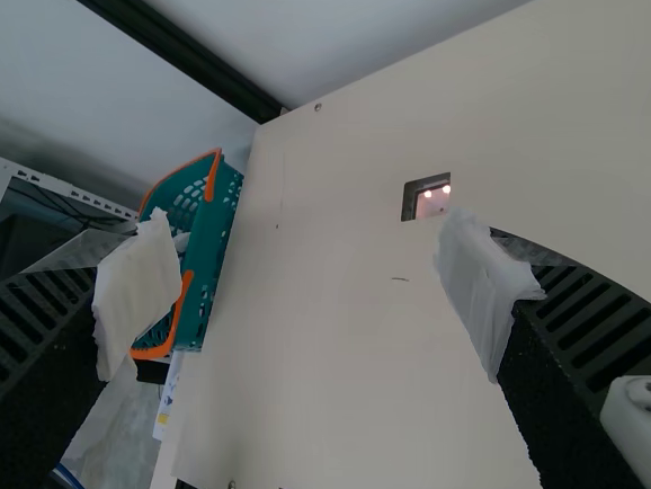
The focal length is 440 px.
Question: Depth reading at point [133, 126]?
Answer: 98.8 centimetres

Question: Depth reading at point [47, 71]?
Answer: 84.2 centimetres

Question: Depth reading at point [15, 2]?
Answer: 68.5 centimetres

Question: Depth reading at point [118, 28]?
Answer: 65.3 centimetres

